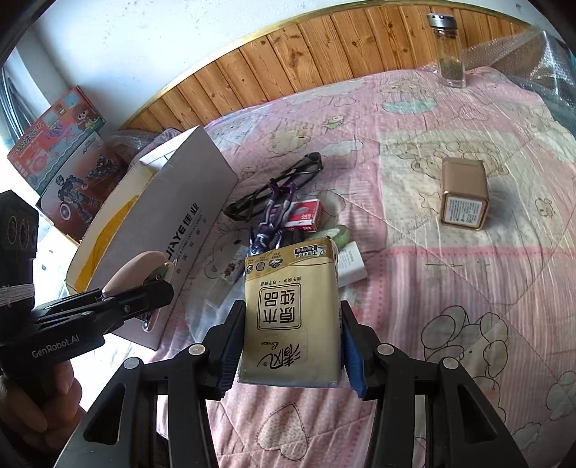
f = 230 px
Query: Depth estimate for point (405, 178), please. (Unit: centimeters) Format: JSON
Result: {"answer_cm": 23.5}
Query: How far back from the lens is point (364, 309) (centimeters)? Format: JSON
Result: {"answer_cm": 17.2}
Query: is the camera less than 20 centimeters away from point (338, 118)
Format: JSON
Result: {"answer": false}
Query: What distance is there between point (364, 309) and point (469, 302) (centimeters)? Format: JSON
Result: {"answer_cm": 9.2}
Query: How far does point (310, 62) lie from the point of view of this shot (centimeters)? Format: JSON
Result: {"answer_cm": 50.0}
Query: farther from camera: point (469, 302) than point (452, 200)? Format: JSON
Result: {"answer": false}
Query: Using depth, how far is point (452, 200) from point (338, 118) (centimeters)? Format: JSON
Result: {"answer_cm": 30.0}
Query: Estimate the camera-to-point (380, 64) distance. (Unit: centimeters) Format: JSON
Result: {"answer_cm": 45.5}
